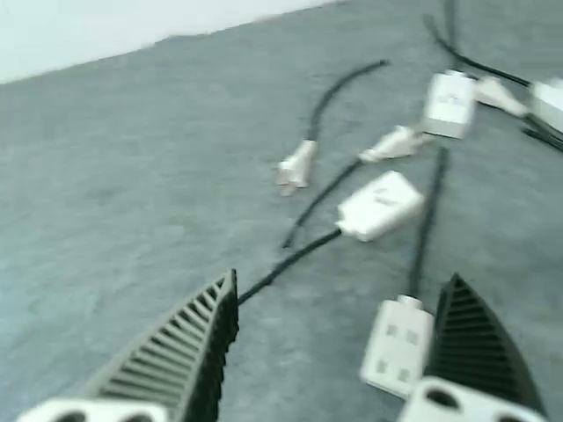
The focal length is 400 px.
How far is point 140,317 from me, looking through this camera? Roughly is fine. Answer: Maybe 29 centimetres.
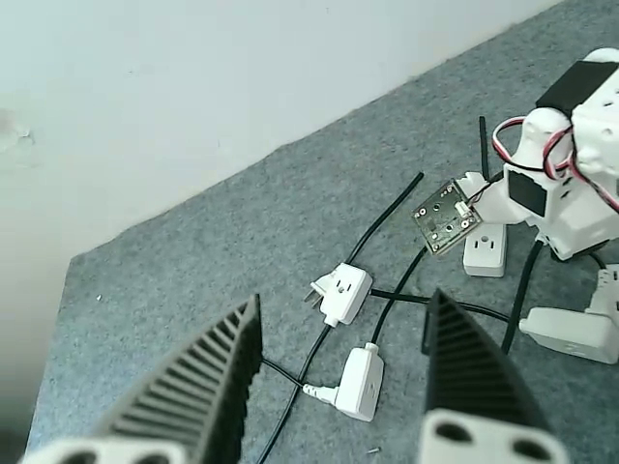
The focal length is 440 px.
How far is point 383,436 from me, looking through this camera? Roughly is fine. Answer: Maybe 33 centimetres.
